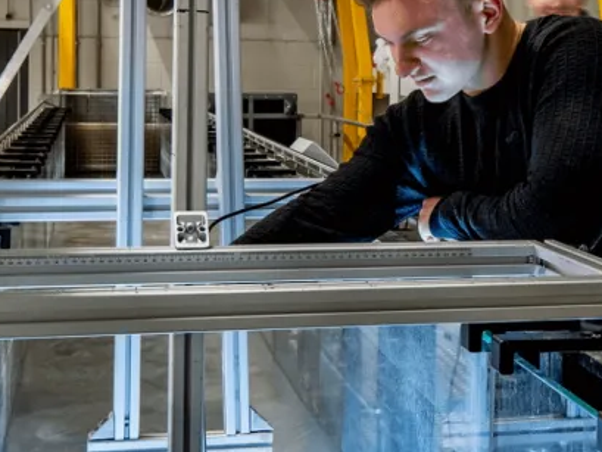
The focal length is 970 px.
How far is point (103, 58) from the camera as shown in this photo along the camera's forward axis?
7.30m

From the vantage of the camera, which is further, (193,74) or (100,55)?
(100,55)

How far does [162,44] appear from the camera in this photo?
24.0ft

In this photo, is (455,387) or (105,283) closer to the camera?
(105,283)

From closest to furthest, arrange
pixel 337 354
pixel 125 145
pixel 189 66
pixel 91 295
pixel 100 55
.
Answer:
pixel 91 295, pixel 189 66, pixel 125 145, pixel 337 354, pixel 100 55

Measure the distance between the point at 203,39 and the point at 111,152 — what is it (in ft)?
10.2

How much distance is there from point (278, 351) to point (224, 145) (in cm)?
116

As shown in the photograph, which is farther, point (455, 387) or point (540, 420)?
point (455, 387)

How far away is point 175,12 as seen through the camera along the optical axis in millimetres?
1301

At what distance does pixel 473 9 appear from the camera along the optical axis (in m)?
1.27

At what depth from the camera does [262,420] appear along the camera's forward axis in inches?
88.1

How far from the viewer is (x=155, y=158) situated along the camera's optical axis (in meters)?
4.07

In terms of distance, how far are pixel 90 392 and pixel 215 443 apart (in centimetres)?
70

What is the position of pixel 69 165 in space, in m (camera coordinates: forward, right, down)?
(4.11, -1.00, -0.26)

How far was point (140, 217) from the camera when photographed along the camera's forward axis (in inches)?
79.4

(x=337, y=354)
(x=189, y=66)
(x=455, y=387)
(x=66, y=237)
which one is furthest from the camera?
(x=66, y=237)

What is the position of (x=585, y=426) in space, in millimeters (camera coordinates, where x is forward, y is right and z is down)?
(952, 266, 189)

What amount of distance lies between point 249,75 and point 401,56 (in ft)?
20.7

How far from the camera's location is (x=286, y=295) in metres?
0.79

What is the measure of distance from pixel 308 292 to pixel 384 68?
12.8 ft

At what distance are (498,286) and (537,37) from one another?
60 cm

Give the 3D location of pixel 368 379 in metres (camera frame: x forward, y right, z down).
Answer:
(2.27, 0.15, 0.35)

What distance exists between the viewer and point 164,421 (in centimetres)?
244
